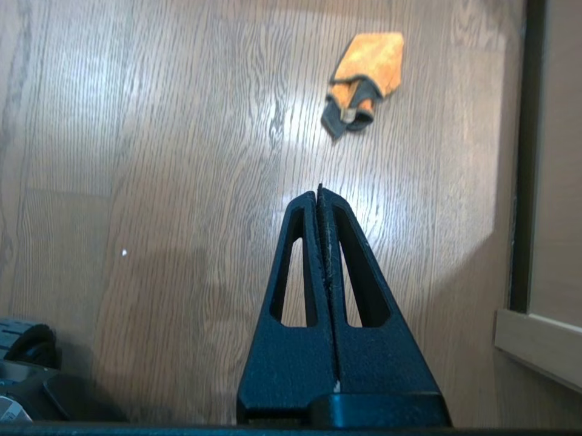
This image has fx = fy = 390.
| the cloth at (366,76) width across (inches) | 4 |
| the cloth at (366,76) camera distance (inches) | 23 |
